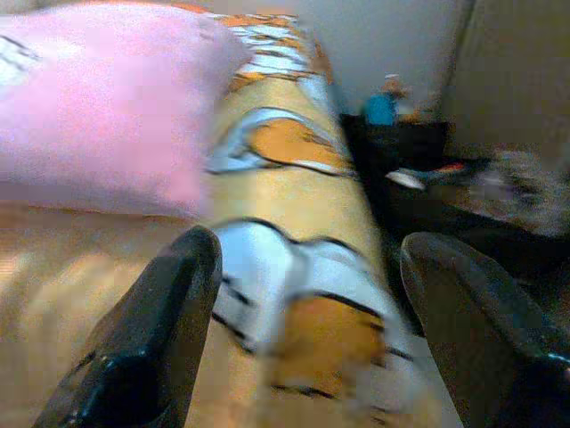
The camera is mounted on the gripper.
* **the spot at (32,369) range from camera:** 0.29 m
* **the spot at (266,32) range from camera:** 0.89 m
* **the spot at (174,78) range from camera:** 0.31 m
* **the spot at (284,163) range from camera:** 0.38 m
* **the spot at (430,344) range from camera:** 0.09 m
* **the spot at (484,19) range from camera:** 1.12 m
